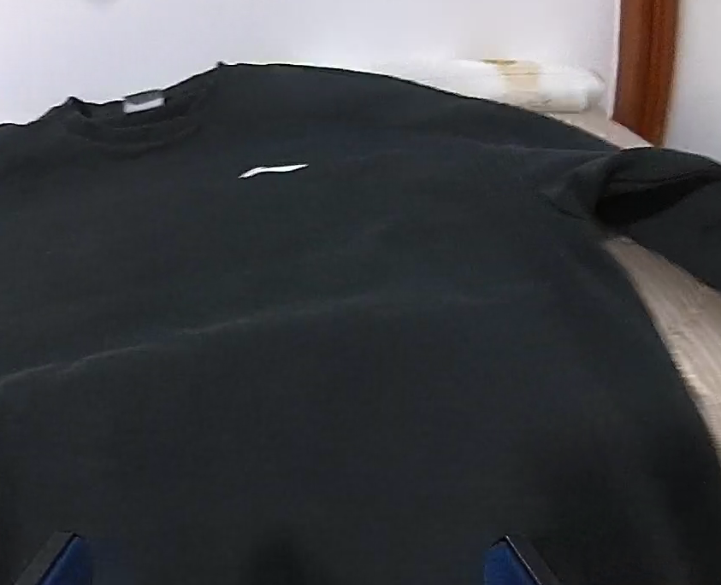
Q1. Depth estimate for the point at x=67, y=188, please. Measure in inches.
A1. Roughly 15.1 inches

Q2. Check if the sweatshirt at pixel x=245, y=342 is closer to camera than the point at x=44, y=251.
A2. Yes

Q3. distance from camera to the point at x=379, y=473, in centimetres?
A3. Roughly 16.1 centimetres

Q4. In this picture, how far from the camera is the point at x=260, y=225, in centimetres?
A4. Roughly 30.0 centimetres

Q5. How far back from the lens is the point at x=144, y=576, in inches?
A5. Roughly 5.0 inches

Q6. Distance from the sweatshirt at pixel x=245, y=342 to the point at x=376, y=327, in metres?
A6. Roughly 0.053 metres

